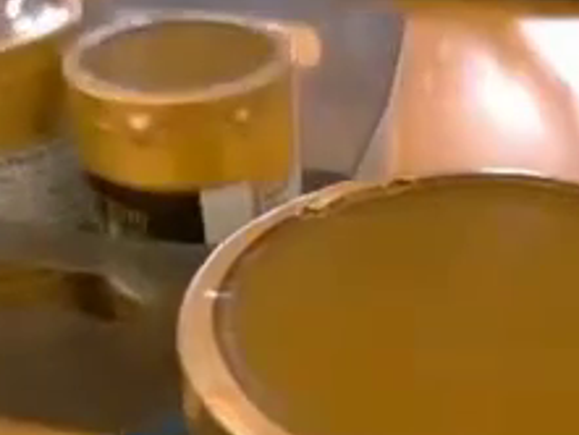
<question>Say whether point x=77, y=428 is located less than 10 cm from the camera that shot this. Write 1 for yes and 0 for no.</question>
<answer>0</answer>
<question>Between point x=37, y=119 and the tan-lidded spice jar at x=491, y=365, which is nearer the lens?</question>
<answer>The tan-lidded spice jar at x=491, y=365.</answer>
<question>What's the depth to point x=61, y=331? No need to be exact.</question>
<answer>25 cm.</answer>
<question>Estimate the camera's range to point x=334, y=431. No need to be exact.</question>
<answer>10 cm.</answer>
<question>Can you tell how far point x=352, y=208 is from the camera? No need to be exact.</question>
<answer>10 cm.</answer>
<question>Could you estimate how far point x=386, y=224 is from the camera? No need to be exact.</question>
<answer>10 cm.</answer>
<question>Tell me the distance from the viewpoint to point x=268, y=321. No need to be exact.</question>
<answer>9 cm.</answer>
